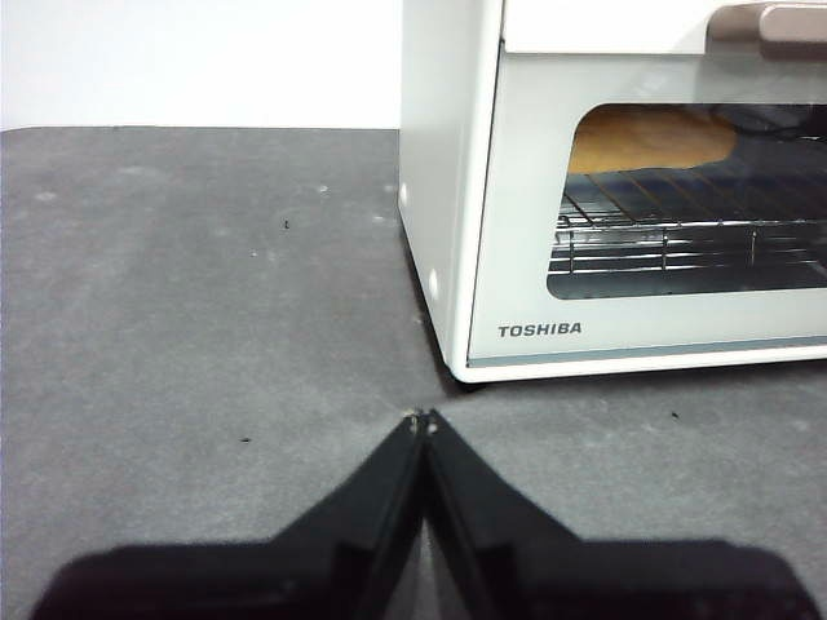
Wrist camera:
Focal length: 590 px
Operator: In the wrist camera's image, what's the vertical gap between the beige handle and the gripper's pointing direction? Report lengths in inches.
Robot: 3.5 in up
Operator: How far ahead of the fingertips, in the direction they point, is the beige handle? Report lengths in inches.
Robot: roughly 3.9 in
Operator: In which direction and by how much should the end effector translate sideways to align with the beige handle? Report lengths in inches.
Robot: 4.5 in right
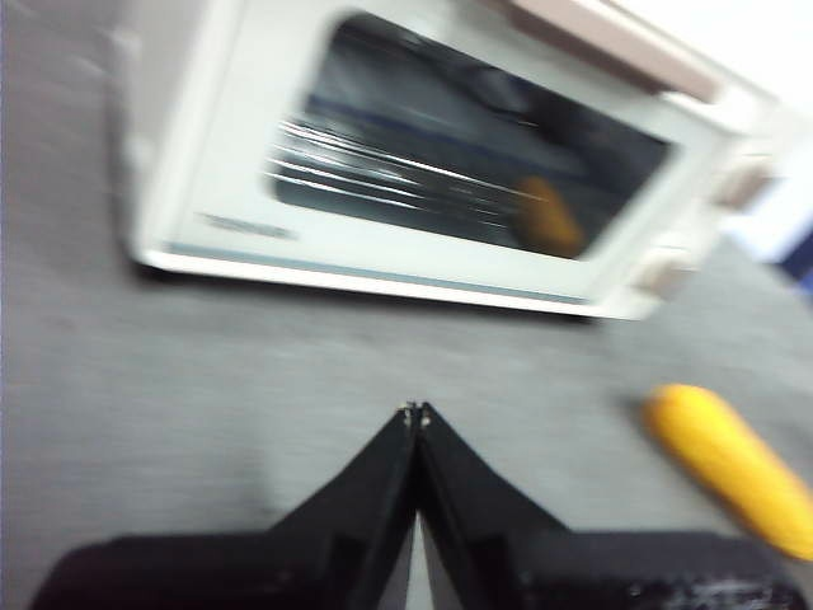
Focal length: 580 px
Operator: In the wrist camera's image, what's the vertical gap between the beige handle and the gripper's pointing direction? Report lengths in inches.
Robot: 3.6 in up
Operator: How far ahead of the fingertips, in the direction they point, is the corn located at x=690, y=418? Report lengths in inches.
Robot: roughly 8.7 in
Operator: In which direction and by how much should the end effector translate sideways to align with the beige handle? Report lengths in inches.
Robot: 2.4 in right
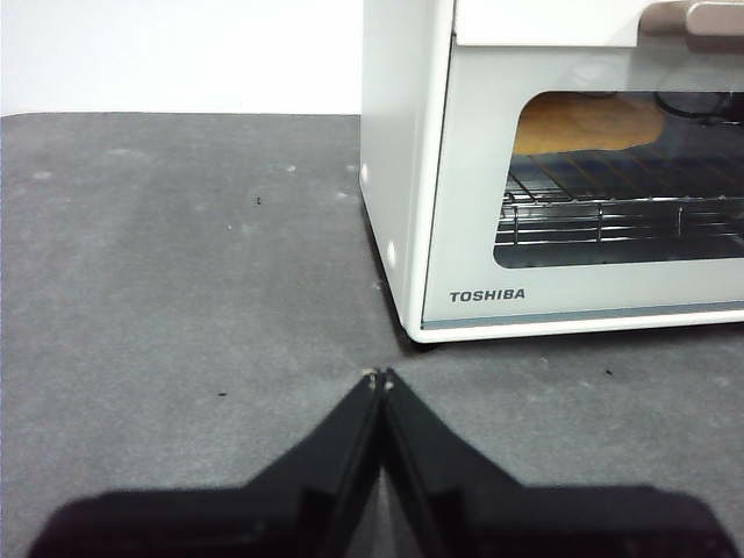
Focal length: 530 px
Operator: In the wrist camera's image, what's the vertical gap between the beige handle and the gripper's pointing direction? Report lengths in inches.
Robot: 3.6 in up
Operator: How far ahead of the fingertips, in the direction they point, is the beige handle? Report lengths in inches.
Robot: roughly 3.8 in
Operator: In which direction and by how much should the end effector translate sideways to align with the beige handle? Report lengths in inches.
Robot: 4.2 in right
